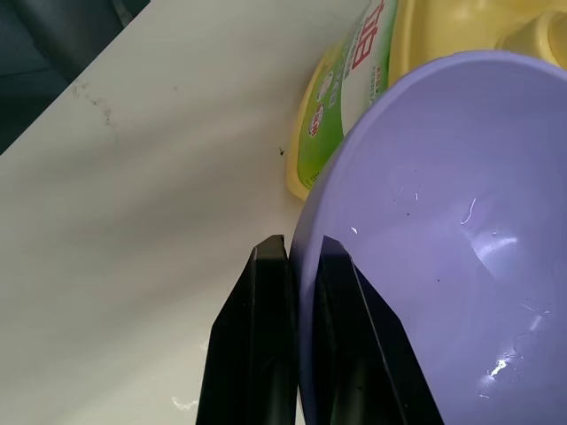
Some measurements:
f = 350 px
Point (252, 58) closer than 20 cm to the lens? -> No.
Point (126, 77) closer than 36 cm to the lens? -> Yes.
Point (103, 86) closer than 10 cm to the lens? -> No.
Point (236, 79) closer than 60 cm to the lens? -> Yes.
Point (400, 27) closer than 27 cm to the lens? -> Yes.
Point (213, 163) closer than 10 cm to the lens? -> No.
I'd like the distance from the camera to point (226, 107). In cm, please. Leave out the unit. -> 27.1
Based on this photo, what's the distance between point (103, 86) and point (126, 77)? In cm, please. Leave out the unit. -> 1.7
